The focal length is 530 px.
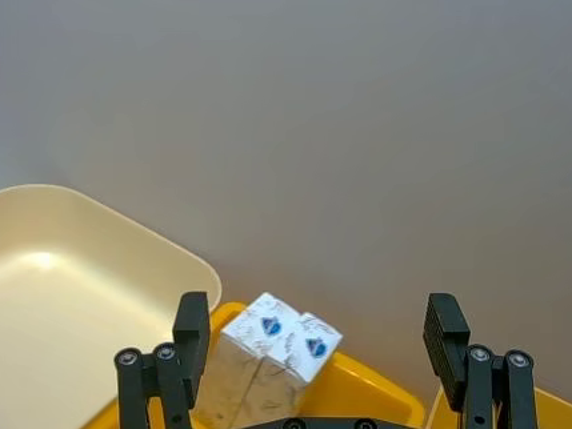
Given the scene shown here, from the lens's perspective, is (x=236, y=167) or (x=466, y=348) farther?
(x=236, y=167)

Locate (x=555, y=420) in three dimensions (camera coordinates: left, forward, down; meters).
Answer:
(-0.190, 0.370, 0.146)

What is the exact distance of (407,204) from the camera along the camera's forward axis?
370 mm

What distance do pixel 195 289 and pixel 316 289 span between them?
11.6 centimetres

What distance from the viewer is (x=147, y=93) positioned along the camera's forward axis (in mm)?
441

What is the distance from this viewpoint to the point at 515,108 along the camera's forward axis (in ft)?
1.036

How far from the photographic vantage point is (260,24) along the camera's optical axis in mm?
371

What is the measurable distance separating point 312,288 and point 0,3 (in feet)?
1.278

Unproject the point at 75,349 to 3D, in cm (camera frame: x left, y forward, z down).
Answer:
(18.2, 45.4, 11.7)

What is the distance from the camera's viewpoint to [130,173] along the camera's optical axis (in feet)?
1.589

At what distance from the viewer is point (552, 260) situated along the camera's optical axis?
0.339m

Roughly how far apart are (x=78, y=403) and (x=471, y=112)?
0.360 meters

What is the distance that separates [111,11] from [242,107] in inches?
5.55

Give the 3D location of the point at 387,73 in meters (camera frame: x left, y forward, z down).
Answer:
(-0.067, 0.343, -0.093)

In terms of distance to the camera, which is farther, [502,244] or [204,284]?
[204,284]

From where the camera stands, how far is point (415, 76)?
336mm

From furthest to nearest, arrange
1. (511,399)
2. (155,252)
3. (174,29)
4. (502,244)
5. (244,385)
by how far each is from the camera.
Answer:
(155,252)
(174,29)
(244,385)
(502,244)
(511,399)

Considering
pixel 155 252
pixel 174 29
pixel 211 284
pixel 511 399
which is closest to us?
pixel 511 399

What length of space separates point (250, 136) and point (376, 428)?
312mm

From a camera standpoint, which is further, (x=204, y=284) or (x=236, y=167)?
(x=204, y=284)

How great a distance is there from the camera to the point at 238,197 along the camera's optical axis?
17.21 inches

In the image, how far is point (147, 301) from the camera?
510 millimetres

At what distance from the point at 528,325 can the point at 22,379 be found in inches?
15.21
